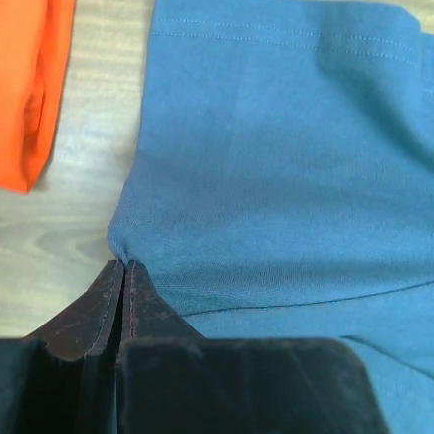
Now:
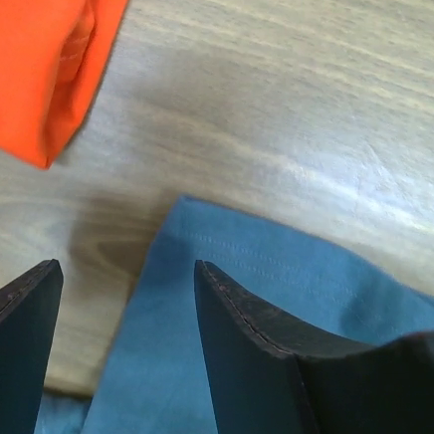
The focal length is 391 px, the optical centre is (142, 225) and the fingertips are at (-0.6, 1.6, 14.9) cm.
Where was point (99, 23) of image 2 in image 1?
[46, 90]
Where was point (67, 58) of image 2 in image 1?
[29, 116]
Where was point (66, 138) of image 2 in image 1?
[38, 171]
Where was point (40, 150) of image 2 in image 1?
[21, 181]
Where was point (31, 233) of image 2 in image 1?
[25, 246]
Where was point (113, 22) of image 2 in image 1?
[57, 88]
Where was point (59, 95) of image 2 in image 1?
[28, 141]
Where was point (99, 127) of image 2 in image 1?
[61, 160]
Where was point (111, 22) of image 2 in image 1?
[56, 88]
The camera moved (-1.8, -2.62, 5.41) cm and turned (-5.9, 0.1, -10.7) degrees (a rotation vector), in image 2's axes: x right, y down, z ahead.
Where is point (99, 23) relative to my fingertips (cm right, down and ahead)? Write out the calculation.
In image 1: (46, 90)
Lens distortion: small
With the camera's turn undone = (46, 90) rotated by (5.9, -0.1, 10.7) degrees = (73, 27)
Parallax in x = 73 - 99 = -26 px
Pixels from centre = 73 - 142 = -69 px
Depth = (focal length * move right - pixels from centre * move ahead) / parallax = (391 * (-1.8) - (-69) * 5.41) / (-26) = (-703.8 - (-373.29)) / (-26) = -330.51 / (-26) = 12.7 cm
Right of the camera = (x - centre x) * depth / focal length = (99 - 142) * 12.7 / 391 = -1.4 cm
Down from the camera = (y - centre y) * depth / focal length = (23 - 225) * 12.7 / 391 = -6.6 cm
Offset = (right, down, depth) - fingertips = (-1.4, -6.6, 12.7) - (-0.6, 1.6, 14.9) = (-0.8, -8.2, -2.2) cm
If I closed now, would that point be between the fingertips? no
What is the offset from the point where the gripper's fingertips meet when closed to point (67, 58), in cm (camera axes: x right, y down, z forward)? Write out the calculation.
In image 1: (29, 116)
Lens distortion: small
With the camera's turn undone = (29, 116) rotated by (5.9, -0.1, 10.7) degrees = (51, 51)
Parallax in x = 51 - 67 = -16 px
Pixels from centre = 51 - 142 = -91 px
Depth = (focal length * move right - pixels from centre * move ahead) / parallax = (391 * (-1.8) - (-91) * 5.41) / (-16) = (-703.8 - (-492.31)) / (-16) = -211.49 / (-16) = 13.2 cm
Right of the camera = (x - centre x) * depth / focal length = (67 - 142) * 13.2 / 391 = -2.5 cm
Down from the camera = (y - centre y) * depth / focal length = (58 - 225) * 13.2 / 391 = -5.6 cm
Offset = (right, down, depth) - fingertips = (-2.5, -5.6, 13.2) - (-0.6, 1.6, 14.9) = (-1.9, -7.2, -1.7) cm
If I closed now, would that point be between the fingertips? no
